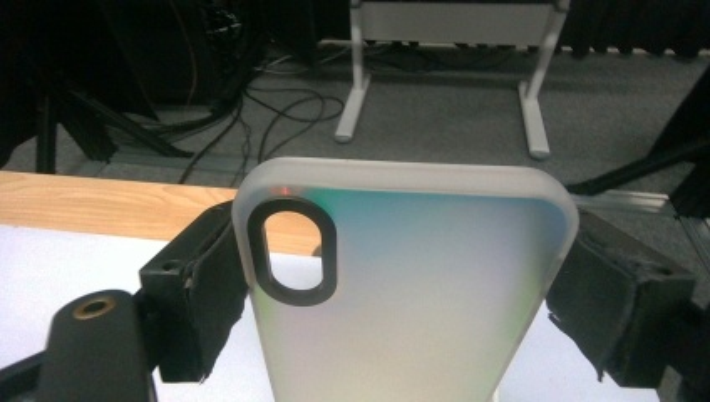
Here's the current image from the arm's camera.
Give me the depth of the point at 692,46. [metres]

1.706 m.

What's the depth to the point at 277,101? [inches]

66.2 in.

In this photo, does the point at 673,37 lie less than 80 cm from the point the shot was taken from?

No.

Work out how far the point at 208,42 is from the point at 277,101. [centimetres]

37.7 cm.

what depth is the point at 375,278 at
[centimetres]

7.9 cm.

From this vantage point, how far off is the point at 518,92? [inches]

64.8 in.

